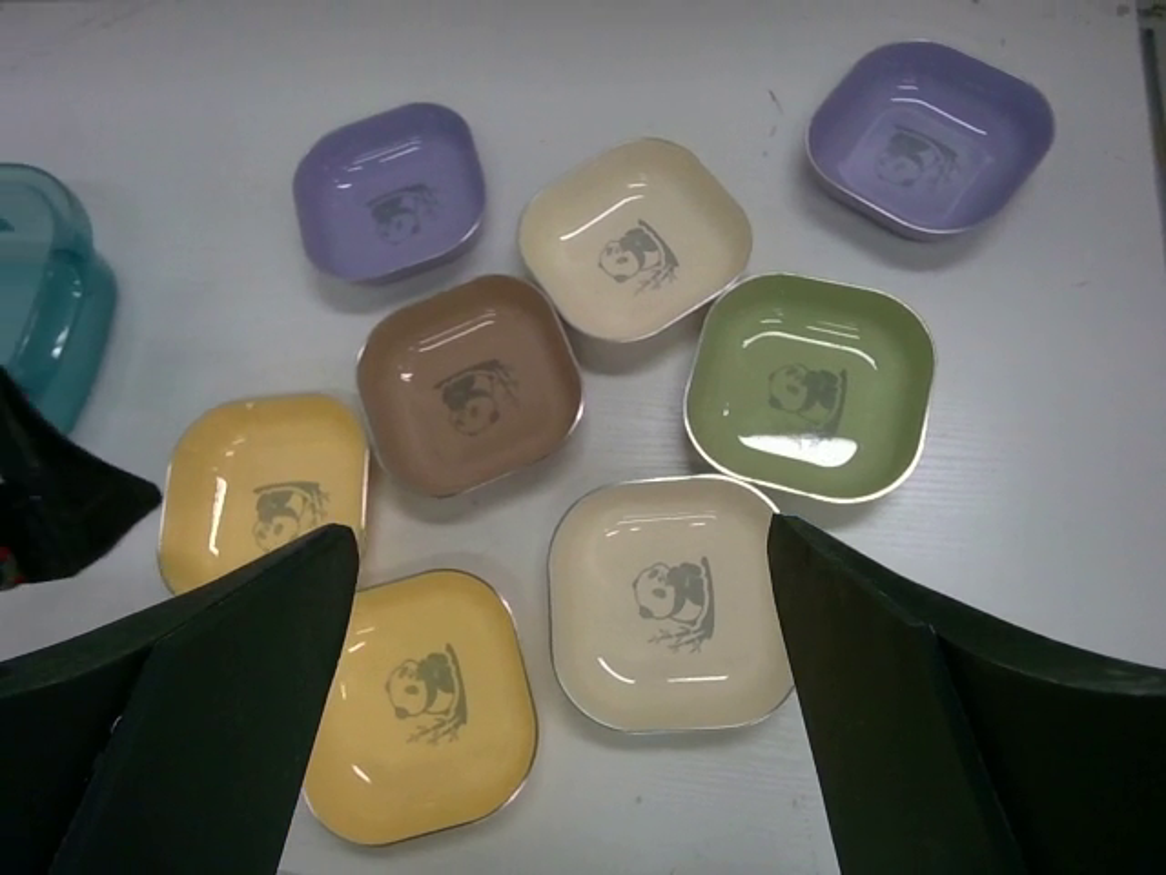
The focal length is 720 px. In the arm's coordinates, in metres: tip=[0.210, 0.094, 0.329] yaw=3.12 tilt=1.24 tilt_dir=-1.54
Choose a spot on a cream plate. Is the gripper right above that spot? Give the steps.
Cream plate: at (665, 633)
Where the gripper would land: (651, 654)
Error right in the picture ≈ 0.009 m
Error up in the picture ≈ 0.012 m
Picture right, in the arm's axes = (cos(yaw), sin(yaw)) = (cos(3.12), sin(3.12)) = (-1.000, 0.022)
Picture up, in the arm's axes = (-sin(yaw), cos(yaw)) = (-0.022, -1.000)
Move = error right × picture right + error up × picture up = 0.009 × (-1.000, 0.022) + 0.012 × (-0.022, -1.000) = (-0.009, -0.012) m
New position = tip + move = (0.210, 0.094) + (-0.009, -0.012) = (0.201, 0.082) m
Distance to move = √((-0.009)² + (-0.012)²) = 0.015 m
Lined up (within 0.02 m)? 0.015 < 0.02, so yes
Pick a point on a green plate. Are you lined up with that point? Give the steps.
Green plate: at (811, 369)
Where the gripper would land: (651, 654)
Error right in the picture ≈ 0.113 m
Error up in the picture ≈ 0.178 m
Picture right, in the arm's axes = (cos(yaw), sin(yaw)) = (cos(3.12), sin(3.12)) = (-1.000, 0.022)
Picture up, in the arm's axes = (-sin(yaw), cos(yaw)) = (-0.022, -1.000)
Move = error right × picture right + error up × picture up = 0.113 × (-1.000, 0.022) + 0.178 × (-0.022, -1.000) = (-0.117, -0.176) m
New position = tip + move = (0.210, 0.094) + (-0.117, -0.176) = (0.093, -0.082) m
Distance to move = √((-0.117)² + (-0.176)²) = 0.211 m
Lined up (within 0.02 m)? 0.211 ≥ 0.02, so no
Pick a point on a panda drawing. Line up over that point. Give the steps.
Panda drawing: at (675, 593)
Where the gripper would land: (651, 654)
Error right in the picture ≈ 0.016 m
Error up in the picture ≈ 0.036 m
Picture right, in the arm's axes = (cos(yaw), sin(yaw)) = (cos(3.12), sin(3.12)) = (-1.000, 0.022)
Picture up, in the arm's axes = (-sin(yaw), cos(yaw)) = (-0.022, -1.000)
Move = error right × picture right + error up × picture up = 0.016 × (-1.000, 0.022) + 0.036 × (-0.022, -1.000) = (-0.017, -0.036) m
New position = tip + move = (0.210, 0.094) + (-0.017, -0.036) = (0.193, 0.058) m
Distance to move = √((-0.017)² + (-0.036)²) = 0.040 m
Lined up before moving (within 0.02 m)? 0.040 ≥ 0.02, so no
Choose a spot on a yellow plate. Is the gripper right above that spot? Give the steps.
Yellow plate: at (427, 739)
Where the gripper would land: (651, 654)
Error right in the picture ≈ -0.137 m
Error up in the picture ≈ -0.047 m
Picture right, in the arm's axes = (cos(yaw), sin(yaw)) = (cos(3.12), sin(3.12)) = (-1.000, 0.022)
Picture up, in the arm's axes = (-sin(yaw), cos(yaw)) = (-0.022, -1.000)
Move = error right × picture right + error up × picture up = -0.137 × (-1.000, 0.022) + (-0.047) × (-0.022, -1.000) = (0.138, 0.044) m
New position = tip + move = (0.210, 0.094) + (0.138, 0.044) = (0.348, 0.138) m
Distance to move = √(0.138² + 0.044²) = 0.145 m
Lined up (within 0.02 m)? 0.145 ≥ 0.02, so no
